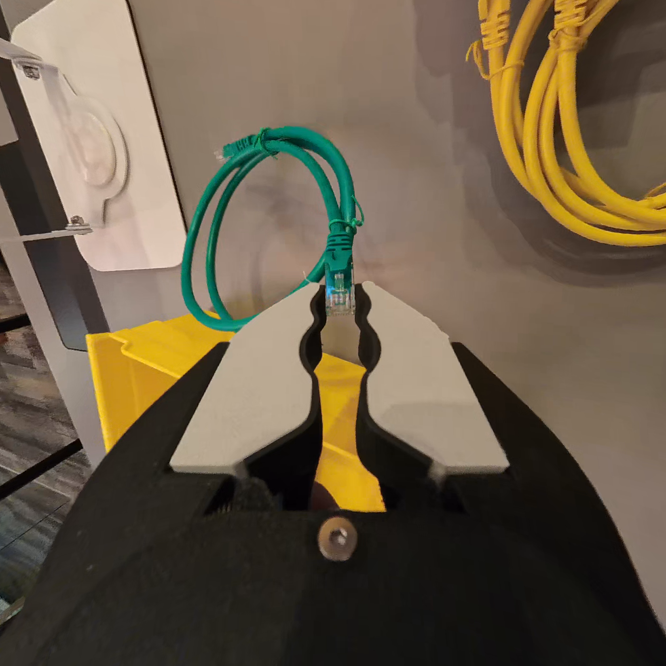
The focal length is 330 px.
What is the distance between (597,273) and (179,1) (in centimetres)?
33.5

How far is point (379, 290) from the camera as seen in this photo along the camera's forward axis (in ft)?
0.383

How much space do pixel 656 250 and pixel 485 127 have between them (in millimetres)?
113

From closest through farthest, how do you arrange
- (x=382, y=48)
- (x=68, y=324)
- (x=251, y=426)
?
(x=251, y=426)
(x=382, y=48)
(x=68, y=324)

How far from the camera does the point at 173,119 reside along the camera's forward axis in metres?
0.260

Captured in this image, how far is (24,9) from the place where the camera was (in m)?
0.279

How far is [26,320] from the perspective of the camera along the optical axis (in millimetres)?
1593

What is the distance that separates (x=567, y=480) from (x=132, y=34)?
1.226 feet

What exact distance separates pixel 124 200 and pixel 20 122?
16.1cm

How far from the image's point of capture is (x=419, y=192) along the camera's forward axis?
0.672 ft

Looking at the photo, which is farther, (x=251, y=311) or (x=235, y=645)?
(x=251, y=311)

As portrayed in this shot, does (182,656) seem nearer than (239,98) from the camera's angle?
Yes

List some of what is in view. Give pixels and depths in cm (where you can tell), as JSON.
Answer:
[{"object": "coiled green ethernet cord", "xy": [271, 227]}, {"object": "white plate", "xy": [95, 121], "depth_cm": 28.0}, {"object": "yellow cords", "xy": [569, 117]}]

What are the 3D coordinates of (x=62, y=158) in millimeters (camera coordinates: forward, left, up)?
(326, 274, 179)

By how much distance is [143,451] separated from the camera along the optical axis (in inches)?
2.67

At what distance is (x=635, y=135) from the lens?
6.01 inches

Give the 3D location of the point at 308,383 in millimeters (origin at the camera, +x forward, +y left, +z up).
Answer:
(82, 6, -12)

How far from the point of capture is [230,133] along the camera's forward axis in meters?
0.244
